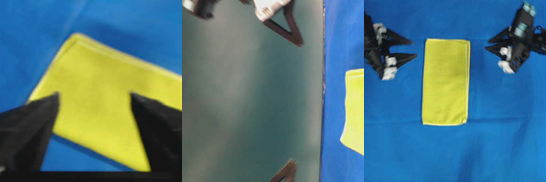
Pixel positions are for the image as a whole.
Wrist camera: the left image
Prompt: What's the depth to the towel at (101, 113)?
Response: 30.3 cm.

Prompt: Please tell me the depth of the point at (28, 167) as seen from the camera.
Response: 12.2 cm.

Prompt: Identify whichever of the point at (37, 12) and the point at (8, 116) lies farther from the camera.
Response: The point at (37, 12).

